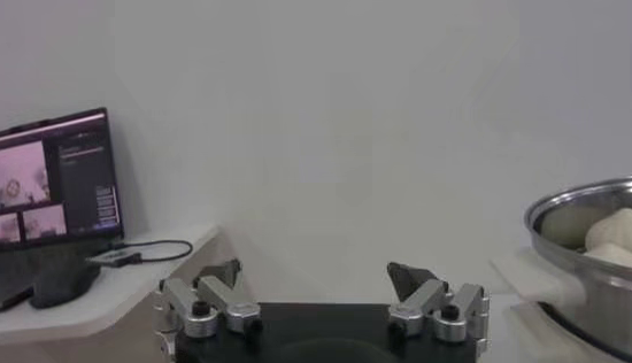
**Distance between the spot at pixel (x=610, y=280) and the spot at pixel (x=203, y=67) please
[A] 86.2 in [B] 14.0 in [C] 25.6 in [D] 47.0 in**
C

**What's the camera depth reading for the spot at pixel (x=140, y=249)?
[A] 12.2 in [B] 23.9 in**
B

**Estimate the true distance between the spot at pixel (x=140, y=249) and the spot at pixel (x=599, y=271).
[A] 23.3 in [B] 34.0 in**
A

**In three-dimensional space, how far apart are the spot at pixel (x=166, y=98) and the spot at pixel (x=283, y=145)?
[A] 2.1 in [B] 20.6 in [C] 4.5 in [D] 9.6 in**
D

